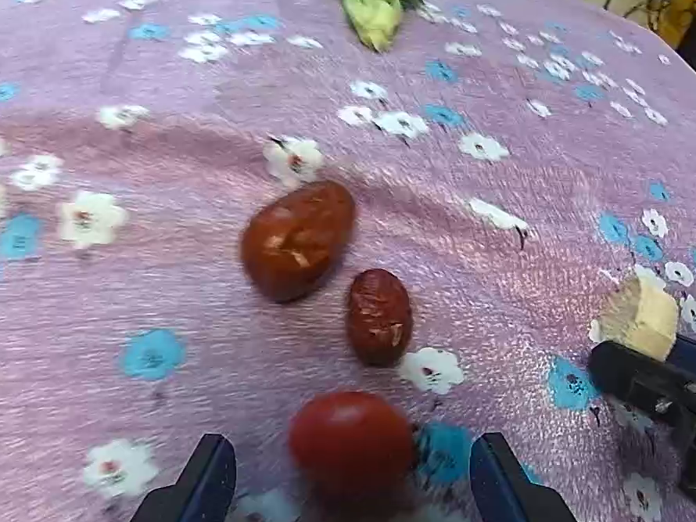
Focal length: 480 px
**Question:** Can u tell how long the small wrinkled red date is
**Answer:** 1.2 inches

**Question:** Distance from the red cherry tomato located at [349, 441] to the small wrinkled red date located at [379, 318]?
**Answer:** 1.7 inches

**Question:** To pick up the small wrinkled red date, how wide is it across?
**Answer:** 0.8 inches

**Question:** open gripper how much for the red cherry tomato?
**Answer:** 1.3 inches

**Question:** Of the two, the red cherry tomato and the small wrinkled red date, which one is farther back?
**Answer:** The small wrinkled red date

